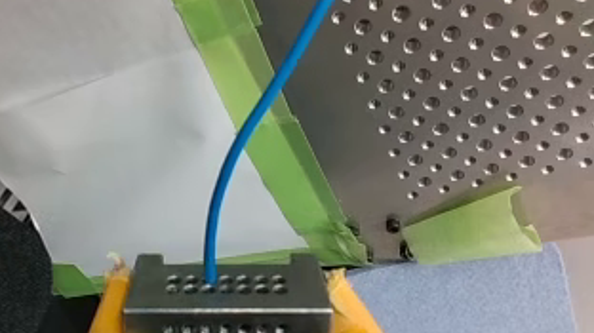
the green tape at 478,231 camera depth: 382mm
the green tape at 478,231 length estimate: 74mm
